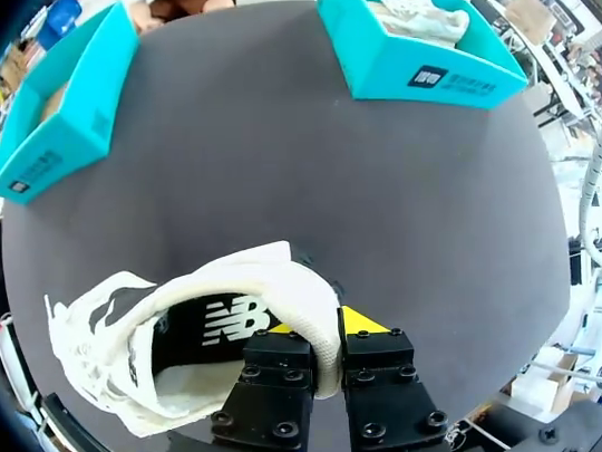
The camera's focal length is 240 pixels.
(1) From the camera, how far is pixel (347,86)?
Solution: 0.325 m, roughly.
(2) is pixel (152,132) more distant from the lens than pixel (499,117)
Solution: Nope
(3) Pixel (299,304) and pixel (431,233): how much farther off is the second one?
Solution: It's 0.221 m deeper.
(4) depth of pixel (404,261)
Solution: 0.299 m, roughly.
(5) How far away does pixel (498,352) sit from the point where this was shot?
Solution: About 0.294 m from the camera.
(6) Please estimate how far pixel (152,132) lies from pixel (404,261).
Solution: About 0.420 m.
